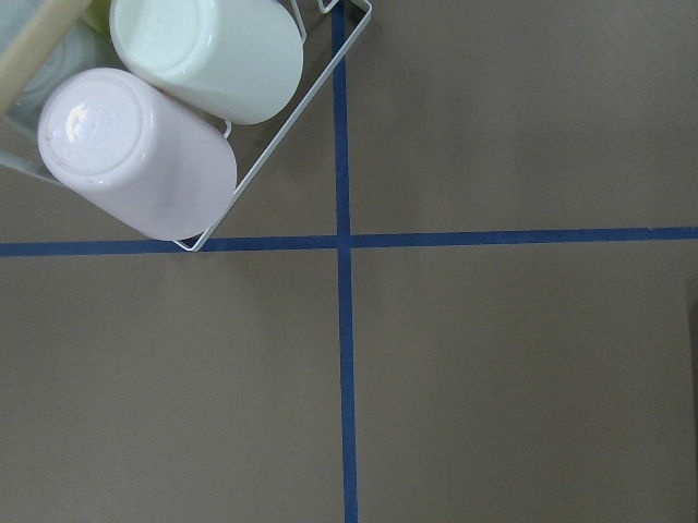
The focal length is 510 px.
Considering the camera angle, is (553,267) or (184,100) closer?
(184,100)

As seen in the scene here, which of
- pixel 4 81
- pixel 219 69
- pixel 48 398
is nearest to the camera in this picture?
pixel 4 81

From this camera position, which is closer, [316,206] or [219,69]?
[219,69]

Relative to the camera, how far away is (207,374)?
38.5cm

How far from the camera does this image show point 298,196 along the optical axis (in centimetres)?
38.8

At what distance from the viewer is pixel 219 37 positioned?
234mm

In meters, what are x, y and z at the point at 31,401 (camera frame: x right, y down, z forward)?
(-0.242, 0.105, 0.383)

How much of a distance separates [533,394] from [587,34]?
0.283 metres

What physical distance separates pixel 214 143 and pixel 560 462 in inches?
13.38

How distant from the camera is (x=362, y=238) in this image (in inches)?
15.27

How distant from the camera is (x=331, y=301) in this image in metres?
0.387

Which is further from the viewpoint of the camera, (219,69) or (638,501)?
(638,501)

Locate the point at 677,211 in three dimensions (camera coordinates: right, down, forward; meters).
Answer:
(0.255, -0.040, 0.391)

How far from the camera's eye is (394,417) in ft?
1.268

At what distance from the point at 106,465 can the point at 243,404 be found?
114mm

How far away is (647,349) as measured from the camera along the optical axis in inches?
15.33

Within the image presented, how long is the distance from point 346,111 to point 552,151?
162 millimetres

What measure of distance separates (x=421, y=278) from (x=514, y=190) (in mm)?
99

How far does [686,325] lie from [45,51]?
45.0cm

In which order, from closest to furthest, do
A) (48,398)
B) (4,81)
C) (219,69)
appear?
1. (4,81)
2. (219,69)
3. (48,398)

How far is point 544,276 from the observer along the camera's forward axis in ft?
1.277

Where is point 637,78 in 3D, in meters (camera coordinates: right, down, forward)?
(0.224, -0.144, 0.392)

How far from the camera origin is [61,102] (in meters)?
0.225
